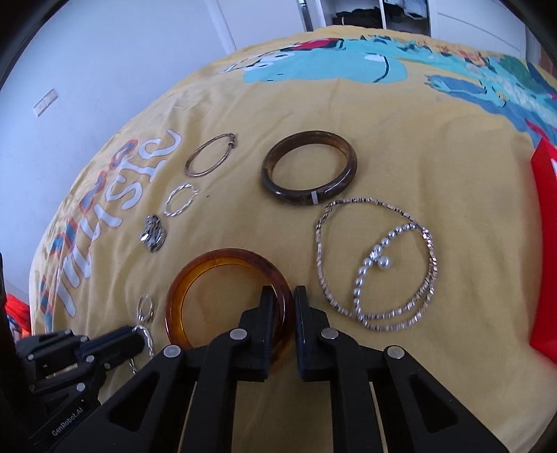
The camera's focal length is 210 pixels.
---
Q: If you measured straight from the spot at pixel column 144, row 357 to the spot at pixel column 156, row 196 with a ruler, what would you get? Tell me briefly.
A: Looks like 16.3 centimeters.
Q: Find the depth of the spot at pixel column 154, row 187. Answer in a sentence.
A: I'd say 21.0 centimeters.
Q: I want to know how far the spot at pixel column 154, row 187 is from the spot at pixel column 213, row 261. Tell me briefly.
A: Roughly 15.4 centimeters in a straight line.
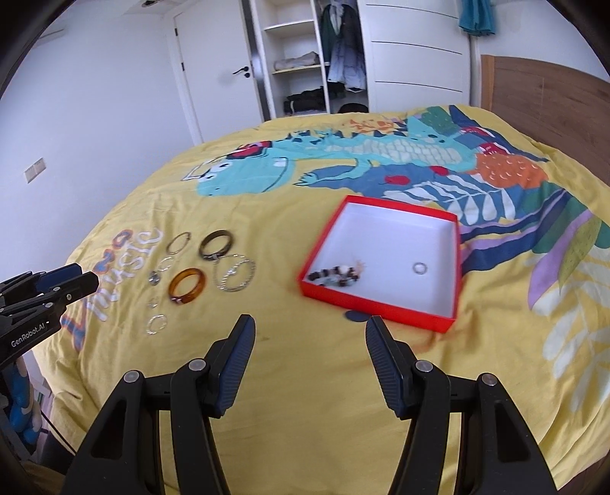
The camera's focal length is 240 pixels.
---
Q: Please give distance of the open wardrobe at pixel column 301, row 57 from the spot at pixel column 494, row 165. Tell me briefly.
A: Best guess: 150.5 centimeters.
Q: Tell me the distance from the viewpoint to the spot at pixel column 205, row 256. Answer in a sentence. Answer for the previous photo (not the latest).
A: It's roughly 12.5 centimeters from the lens.
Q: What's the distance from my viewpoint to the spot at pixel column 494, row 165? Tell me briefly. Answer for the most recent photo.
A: Roughly 46.3 centimeters from the viewpoint.
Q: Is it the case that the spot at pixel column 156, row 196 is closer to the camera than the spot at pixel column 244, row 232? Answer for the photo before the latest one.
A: No
